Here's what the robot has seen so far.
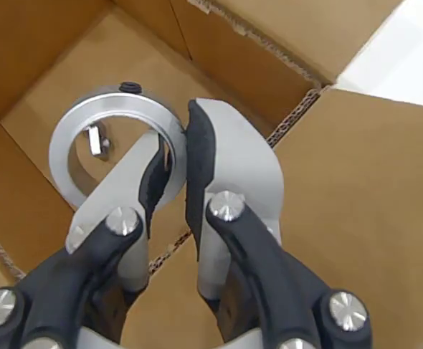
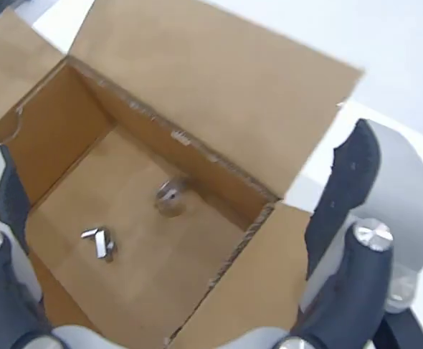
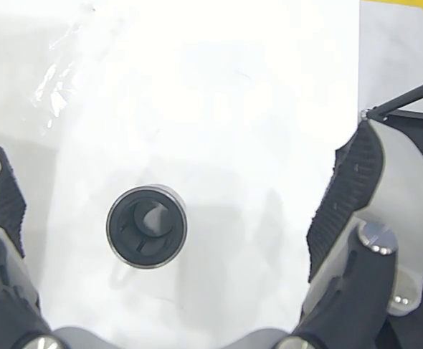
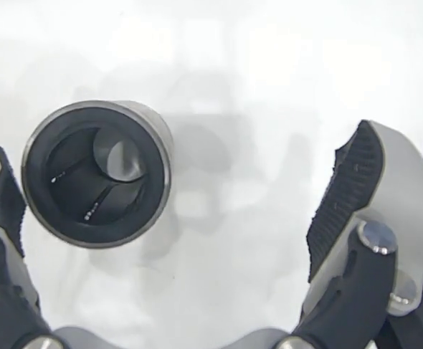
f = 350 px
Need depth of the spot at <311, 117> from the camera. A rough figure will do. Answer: 183 mm
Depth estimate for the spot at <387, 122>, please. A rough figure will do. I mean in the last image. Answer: 185 mm
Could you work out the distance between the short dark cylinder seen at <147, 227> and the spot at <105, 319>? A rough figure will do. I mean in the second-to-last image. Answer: 110 mm
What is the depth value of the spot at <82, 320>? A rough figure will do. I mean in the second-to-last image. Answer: 283 mm
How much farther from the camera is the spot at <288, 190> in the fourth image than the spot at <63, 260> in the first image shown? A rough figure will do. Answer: 114 mm
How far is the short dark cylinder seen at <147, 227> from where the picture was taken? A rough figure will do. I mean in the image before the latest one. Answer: 226 mm
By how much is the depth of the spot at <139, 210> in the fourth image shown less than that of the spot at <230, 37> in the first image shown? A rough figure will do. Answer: 124 mm
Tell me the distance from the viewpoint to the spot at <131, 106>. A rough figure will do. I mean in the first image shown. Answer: 115 mm
